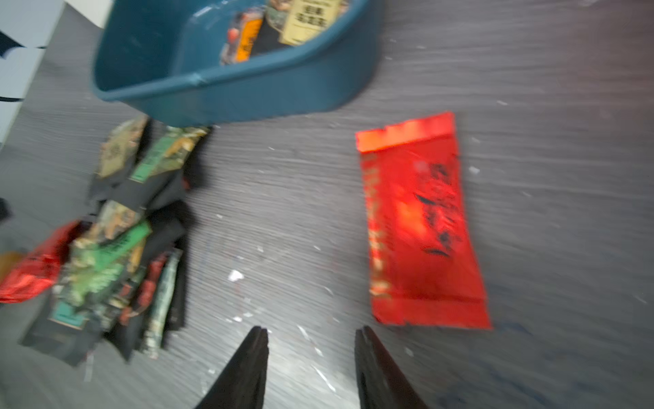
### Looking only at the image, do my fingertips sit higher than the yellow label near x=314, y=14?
No.

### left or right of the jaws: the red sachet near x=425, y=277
Right.

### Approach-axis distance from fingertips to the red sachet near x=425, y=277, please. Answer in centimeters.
Roughly 2.7 centimeters.

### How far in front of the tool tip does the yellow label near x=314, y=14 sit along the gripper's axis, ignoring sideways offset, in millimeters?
Roughly 141 millimeters.

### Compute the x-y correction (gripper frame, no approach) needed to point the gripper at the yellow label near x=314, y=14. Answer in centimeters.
0.3 centimeters left, 12.9 centimeters up.

